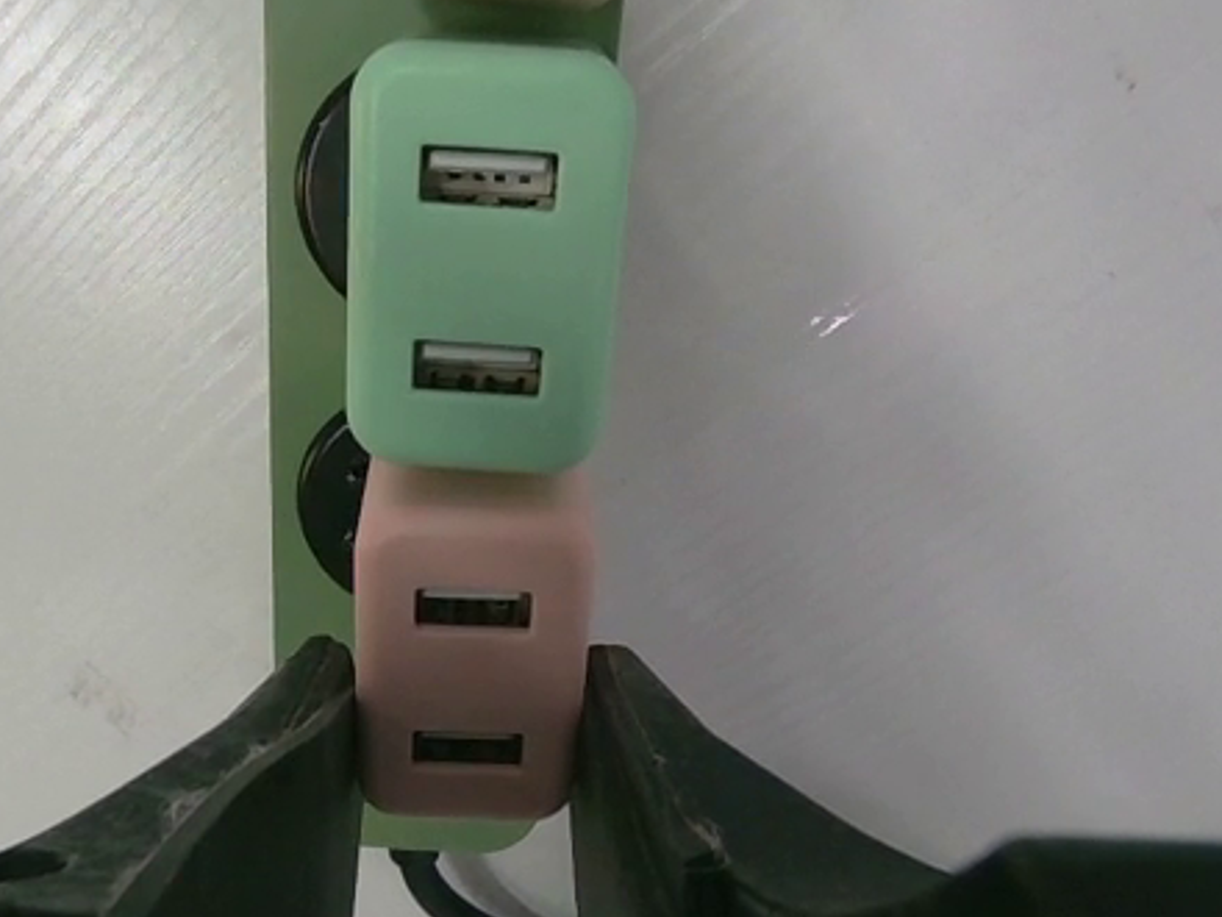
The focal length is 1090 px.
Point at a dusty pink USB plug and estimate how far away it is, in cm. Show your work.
Pixel: (473, 562)
Endpoints: (356, 636), (584, 649)
Apparent size = √((584 - 356)² + (649 - 636)²) = 228 px
Real size ≈ 2.4 cm
Depth = focal length × real size / apparent size = 1090 × 2.4 / 228 = 11.5 cm
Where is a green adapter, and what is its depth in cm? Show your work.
Pixel: (490, 145)
Endpoints: (471, 467), (497, 42)
Apparent size = √((497 - 471)² + (467 - 42)²) = 426 px
Real size ≈ 3.8 cm
Depth = focal length × real size / apparent size = 1090 × 3.8 / 426 = 9.7 cm
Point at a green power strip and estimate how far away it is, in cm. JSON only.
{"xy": [337, 1], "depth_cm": 13.2}
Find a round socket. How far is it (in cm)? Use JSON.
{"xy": [331, 479], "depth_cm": 15.8}
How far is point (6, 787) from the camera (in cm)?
22.1
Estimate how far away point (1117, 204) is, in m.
0.167
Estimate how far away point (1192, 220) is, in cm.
16.7
